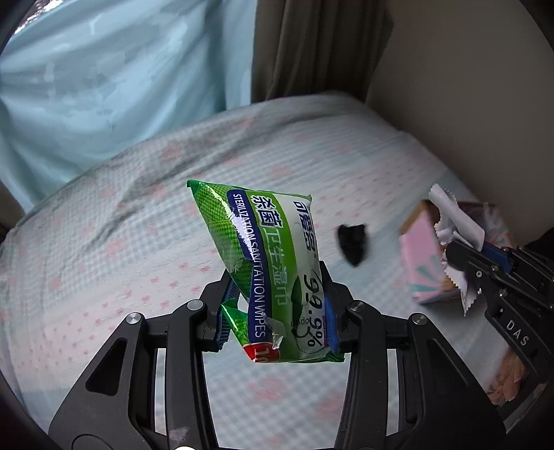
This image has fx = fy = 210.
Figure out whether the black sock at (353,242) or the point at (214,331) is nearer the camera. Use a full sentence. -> Comparing how far the point at (214,331) and the black sock at (353,242) are from the camera, the nearer is the point at (214,331).
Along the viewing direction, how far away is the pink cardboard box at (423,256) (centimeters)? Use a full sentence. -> The distance from the camera to the pink cardboard box at (423,256) is 30.8 cm.
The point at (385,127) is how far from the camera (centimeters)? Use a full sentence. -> The point at (385,127) appears at a camera distance of 67.0 cm.
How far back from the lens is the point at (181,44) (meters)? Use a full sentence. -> Seen from the camera, the point at (181,44) lies at a depth of 0.522 m.
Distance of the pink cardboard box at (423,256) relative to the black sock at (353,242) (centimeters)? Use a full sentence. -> The black sock at (353,242) and the pink cardboard box at (423,256) sit about 13.8 cm from each other.
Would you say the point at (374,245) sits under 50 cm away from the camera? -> Yes
